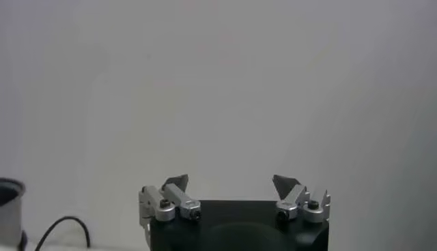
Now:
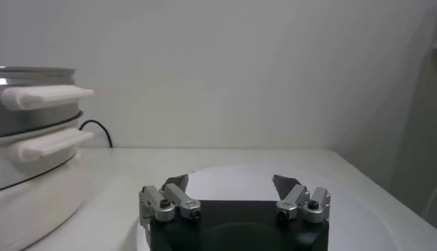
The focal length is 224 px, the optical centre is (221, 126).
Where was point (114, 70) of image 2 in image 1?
[103, 157]
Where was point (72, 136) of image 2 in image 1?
out of view
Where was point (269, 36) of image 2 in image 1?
[284, 128]
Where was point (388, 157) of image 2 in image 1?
out of view
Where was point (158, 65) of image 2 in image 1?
[152, 155]
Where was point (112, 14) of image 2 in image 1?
[108, 98]
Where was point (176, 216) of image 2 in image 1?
on the gripper
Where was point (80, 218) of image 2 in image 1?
out of view
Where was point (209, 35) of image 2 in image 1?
[213, 124]
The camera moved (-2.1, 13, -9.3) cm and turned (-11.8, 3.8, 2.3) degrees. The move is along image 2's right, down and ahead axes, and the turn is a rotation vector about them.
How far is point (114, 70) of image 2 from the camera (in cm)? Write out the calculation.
Same point in image 1: (103, 157)
Lens distortion: small
Corrected for the turn = (103, 157) rotated by (11.8, -3.8, -2.3) degrees = (85, 116)
Disparity in y = 116 - 70 = 46 px
Pixels from centre = 116 - 126 = -10 px
Depth = (focal length * move down - pixels from centre * move ahead) / disparity = (224 * 13 - (-10) * (-9.3)) / 46 = (2912 - 93) / 46 = 2819 / 46 = 61.3 cm
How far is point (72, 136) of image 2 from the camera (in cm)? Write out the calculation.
Same point in image 1: out of view, so can't triangulate
Estimated depth ≈ 30.1 cm
